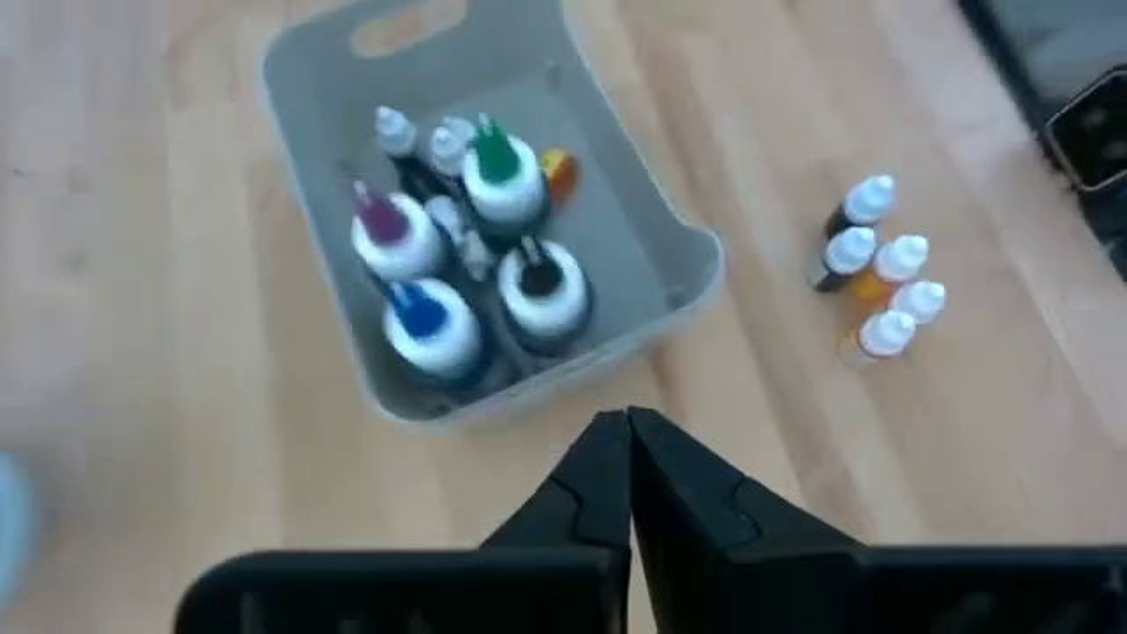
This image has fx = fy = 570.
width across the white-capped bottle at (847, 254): 2cm
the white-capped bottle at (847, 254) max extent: 4cm
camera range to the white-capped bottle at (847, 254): 25cm
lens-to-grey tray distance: 29cm
